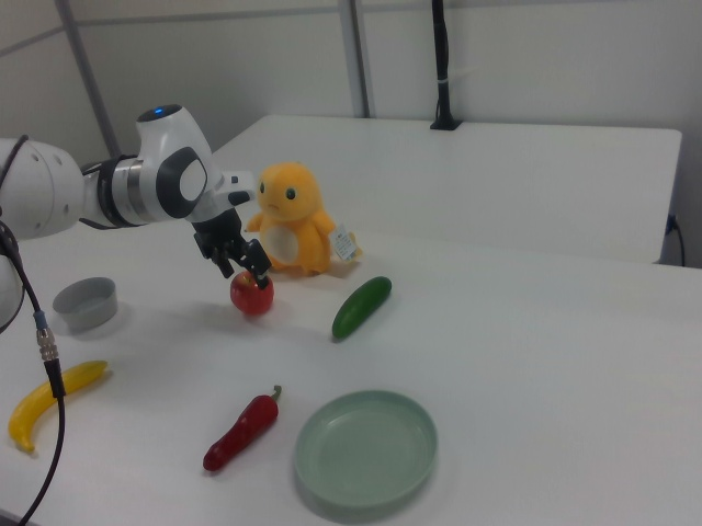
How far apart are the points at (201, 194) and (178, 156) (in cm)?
9.4
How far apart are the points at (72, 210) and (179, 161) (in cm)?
23.0
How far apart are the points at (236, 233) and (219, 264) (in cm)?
11.6
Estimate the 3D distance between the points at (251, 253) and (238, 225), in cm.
5.5
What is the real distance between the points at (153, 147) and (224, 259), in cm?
30.8
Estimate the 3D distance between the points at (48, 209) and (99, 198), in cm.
24.6
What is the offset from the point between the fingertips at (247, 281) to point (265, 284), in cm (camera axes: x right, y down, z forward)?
3.9, 0.5, -4.1
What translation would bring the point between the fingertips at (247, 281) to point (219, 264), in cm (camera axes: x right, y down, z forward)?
-4.9, -3.0, 0.0
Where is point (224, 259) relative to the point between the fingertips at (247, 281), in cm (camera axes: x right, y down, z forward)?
-4.3, -3.9, 0.7
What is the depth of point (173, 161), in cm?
93.9
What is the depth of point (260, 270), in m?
1.11
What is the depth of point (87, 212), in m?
0.94
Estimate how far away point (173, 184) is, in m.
0.93
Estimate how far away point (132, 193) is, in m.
0.93
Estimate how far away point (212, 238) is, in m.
1.09
